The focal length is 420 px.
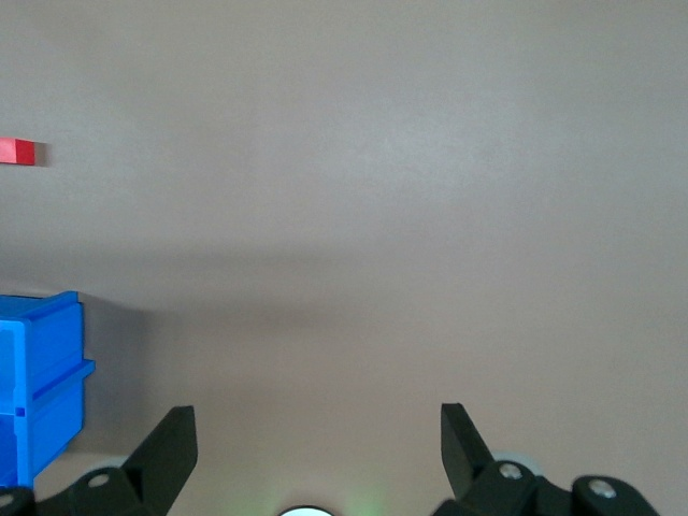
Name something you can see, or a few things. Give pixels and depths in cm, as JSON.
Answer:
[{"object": "bin", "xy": [38, 376], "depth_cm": 57.4}, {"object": "red cube", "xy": [16, 154], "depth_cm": 60.1}]

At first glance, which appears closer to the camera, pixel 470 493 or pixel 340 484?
pixel 470 493

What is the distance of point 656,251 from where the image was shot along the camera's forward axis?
648 millimetres

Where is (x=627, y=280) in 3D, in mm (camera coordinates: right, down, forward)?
(447, 32, 656)

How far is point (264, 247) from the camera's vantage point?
0.655 m

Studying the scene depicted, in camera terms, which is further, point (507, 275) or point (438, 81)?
point (507, 275)

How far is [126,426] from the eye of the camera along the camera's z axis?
708mm

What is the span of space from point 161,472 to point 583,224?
68.2 centimetres

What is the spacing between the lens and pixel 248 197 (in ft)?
2.107

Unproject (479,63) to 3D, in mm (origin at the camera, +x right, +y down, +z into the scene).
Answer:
(196, -287, 607)

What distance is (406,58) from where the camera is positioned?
1.990ft

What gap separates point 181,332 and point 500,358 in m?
0.525

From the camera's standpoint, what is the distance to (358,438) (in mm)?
707

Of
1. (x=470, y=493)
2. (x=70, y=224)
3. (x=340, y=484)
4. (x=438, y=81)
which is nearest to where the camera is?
(x=470, y=493)

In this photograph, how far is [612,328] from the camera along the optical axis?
670 millimetres

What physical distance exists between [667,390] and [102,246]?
3.125 feet

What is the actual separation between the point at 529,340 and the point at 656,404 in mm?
248

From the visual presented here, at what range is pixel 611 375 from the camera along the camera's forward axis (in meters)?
0.683
